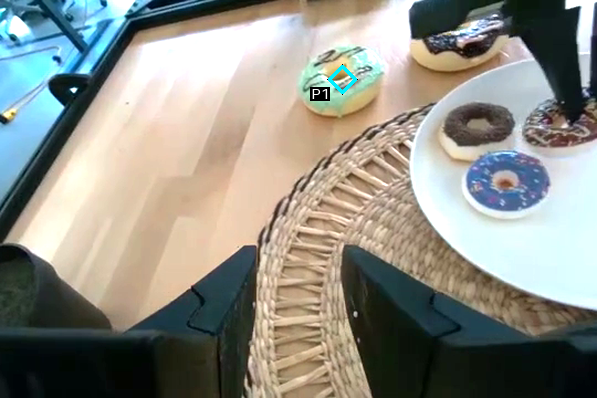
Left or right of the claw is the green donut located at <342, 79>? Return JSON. {"value": "right"}
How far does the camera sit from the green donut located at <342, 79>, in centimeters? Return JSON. {"value_cm": 36.0}
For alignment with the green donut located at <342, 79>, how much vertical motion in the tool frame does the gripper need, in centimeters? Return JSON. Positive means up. {"up_cm": 4.9}
